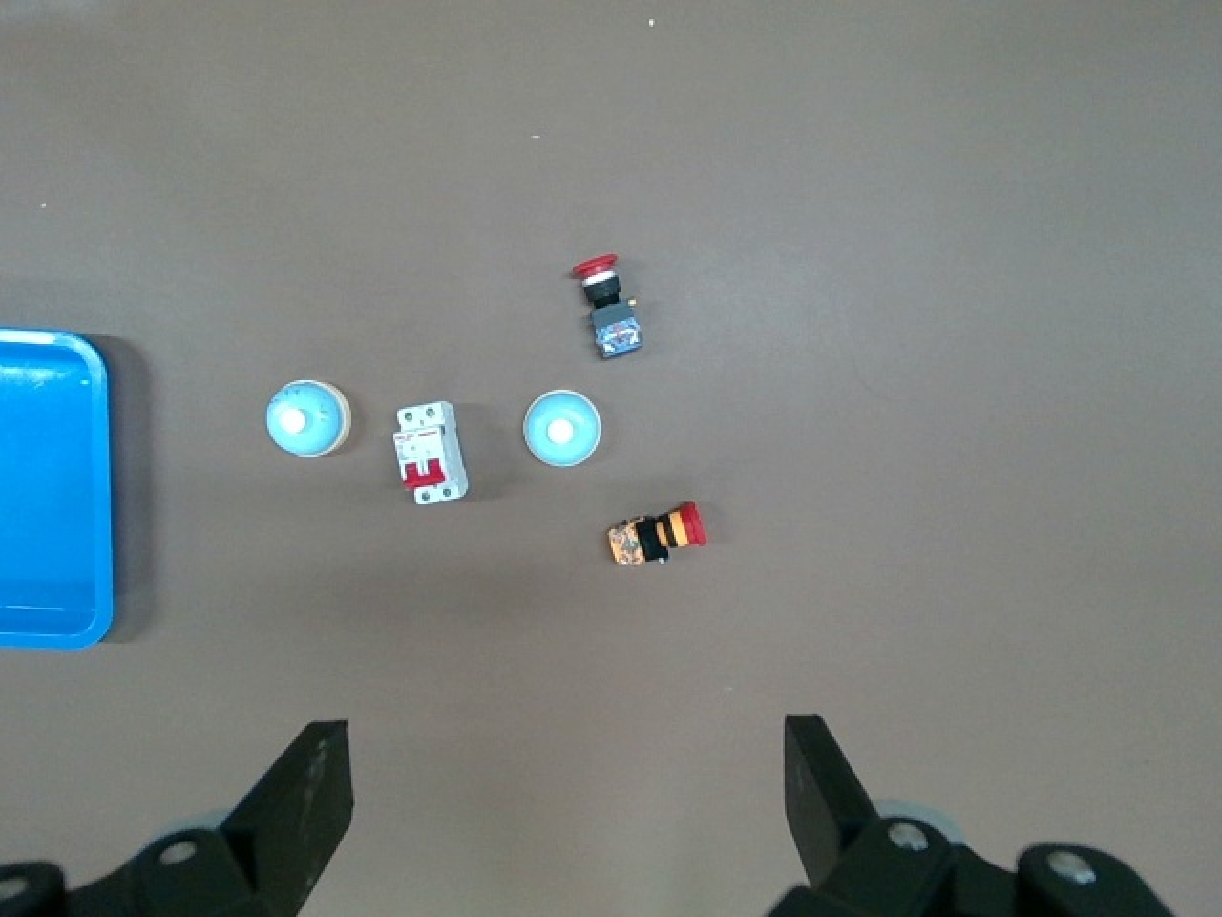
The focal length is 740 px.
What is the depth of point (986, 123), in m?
0.59
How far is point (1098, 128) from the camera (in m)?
0.60
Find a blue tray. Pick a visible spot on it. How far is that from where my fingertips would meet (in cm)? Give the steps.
Where the fingertips would meet: at (566, 730), depth ≈ 16.4 cm
Blue tray: at (58, 572), depth ≈ 63.3 cm
Ahead = object depth - fingertip depth = 63.3 - 16.4 = 46.9 cm
Right of the fingertips ≈ -47.1 cm
Down from the fingertips ≈ 3.6 cm
Straight-line distance = √(ahead² + right² + down²) = √(46.9² + (-47.1)² + 3.6²) = 66.6 cm
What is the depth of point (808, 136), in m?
0.60
